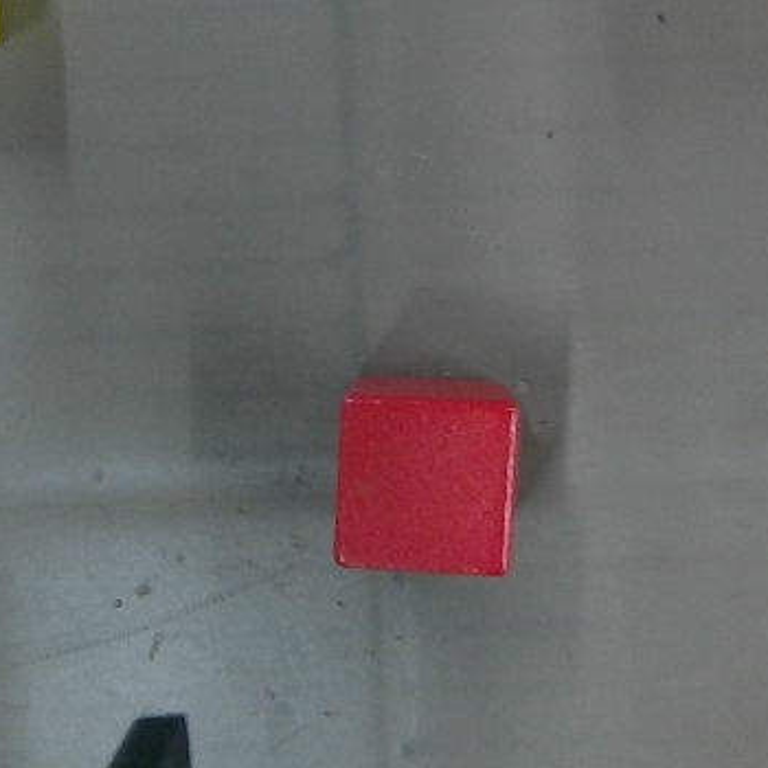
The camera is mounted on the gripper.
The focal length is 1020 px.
Determine the axial distance between the fingertips and the red block. No need to be exact.
~12 centimeters
Are the gripper and the red block aligned to within 3 centimeters? (yes/no)
Yes
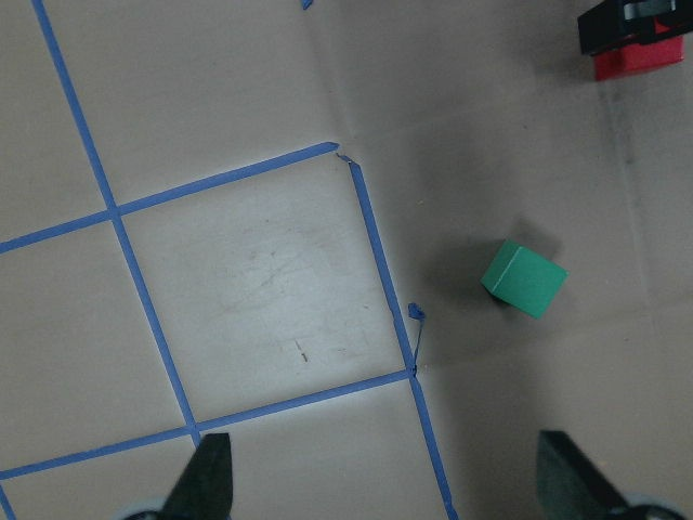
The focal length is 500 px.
Determine the axial distance between the fingertips and the red block. No need to be exact.
~26 centimeters
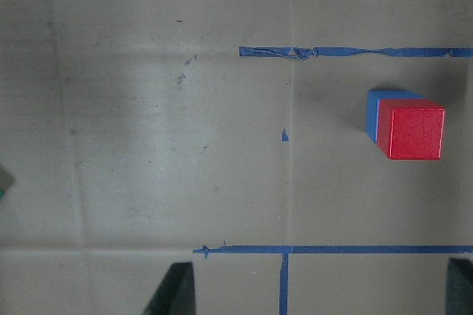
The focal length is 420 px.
Determine the axial distance between the fingertips and the blue block at (376, 95). No need to be exact.
~28 centimeters
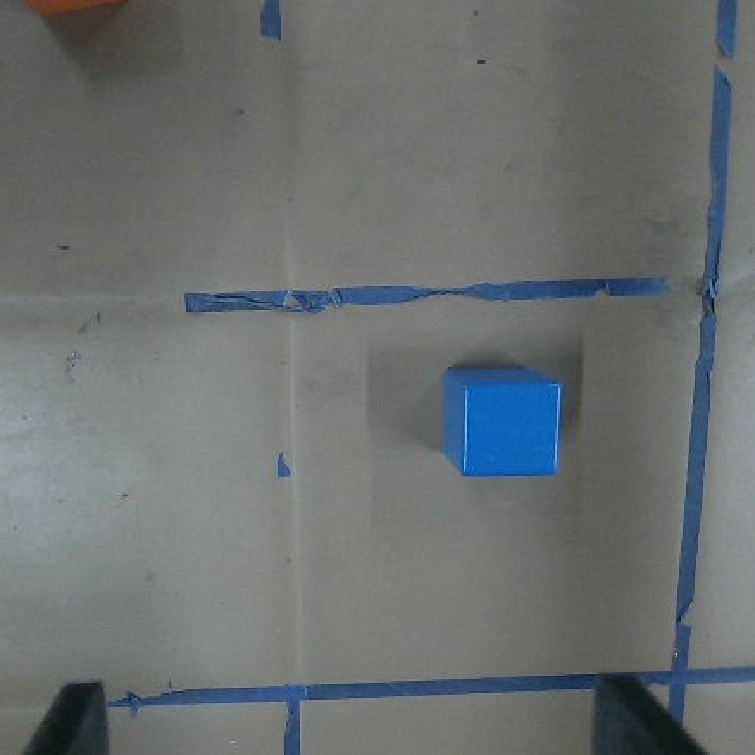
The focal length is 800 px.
Determine the axial distance between the fingertips and the blue block. No need to be exact.
~25 centimeters
